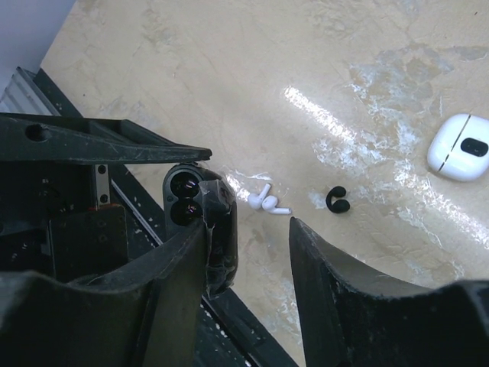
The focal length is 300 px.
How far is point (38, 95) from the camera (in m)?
0.53
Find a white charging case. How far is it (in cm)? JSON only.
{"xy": [457, 153], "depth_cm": 24.2}
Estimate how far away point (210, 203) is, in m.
0.14
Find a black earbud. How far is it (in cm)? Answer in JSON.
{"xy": [341, 206], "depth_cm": 28.8}
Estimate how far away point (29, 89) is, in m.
0.54
